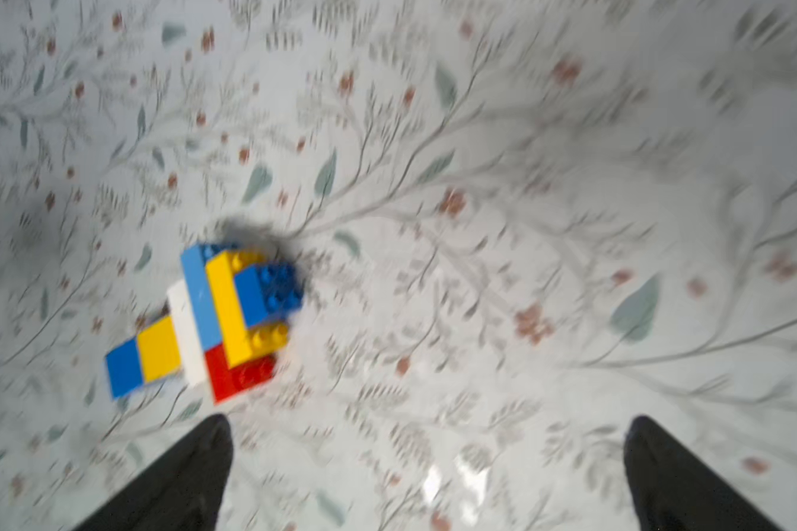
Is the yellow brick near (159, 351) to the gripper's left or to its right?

Left.

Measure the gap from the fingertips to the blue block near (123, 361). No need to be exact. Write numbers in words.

Twelve inches.

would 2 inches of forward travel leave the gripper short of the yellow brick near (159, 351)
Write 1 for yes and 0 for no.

1

